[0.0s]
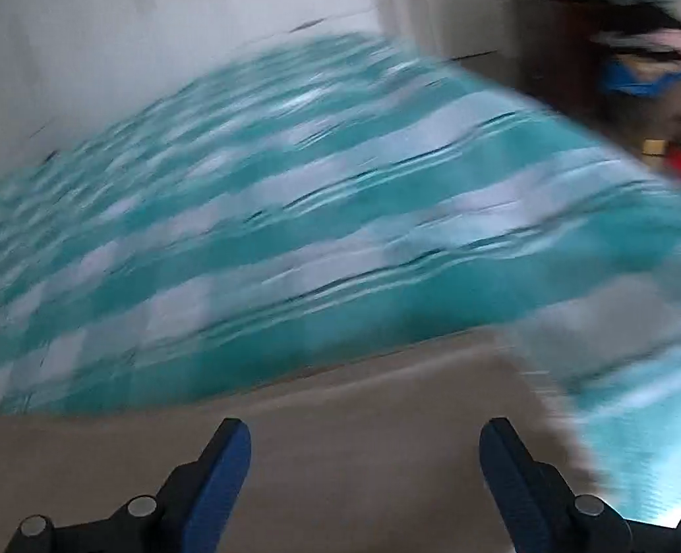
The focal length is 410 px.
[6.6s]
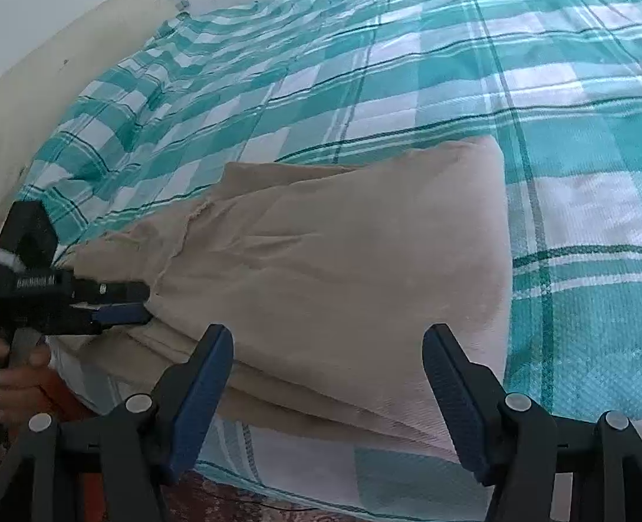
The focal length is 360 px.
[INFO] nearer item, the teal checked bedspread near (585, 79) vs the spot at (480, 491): spot at (480, 491)
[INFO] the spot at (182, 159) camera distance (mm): 577
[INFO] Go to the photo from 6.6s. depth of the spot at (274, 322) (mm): 209
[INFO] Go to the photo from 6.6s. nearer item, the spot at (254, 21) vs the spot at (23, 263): spot at (23, 263)
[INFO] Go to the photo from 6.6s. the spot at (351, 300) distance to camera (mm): 193
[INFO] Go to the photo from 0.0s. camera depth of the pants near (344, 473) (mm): 180
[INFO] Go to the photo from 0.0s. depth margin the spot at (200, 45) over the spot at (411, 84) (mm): 1267
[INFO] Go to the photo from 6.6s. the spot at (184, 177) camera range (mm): 532
